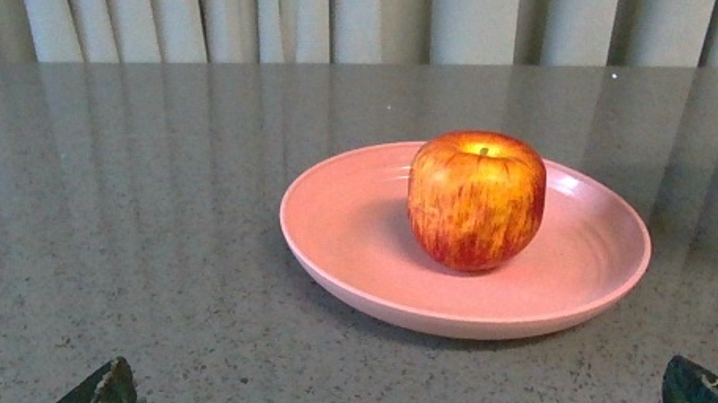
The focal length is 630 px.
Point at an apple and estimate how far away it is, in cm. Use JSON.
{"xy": [476, 199], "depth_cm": 29.2}
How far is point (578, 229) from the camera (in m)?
0.360
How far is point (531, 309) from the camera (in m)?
0.304
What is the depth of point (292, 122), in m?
0.553
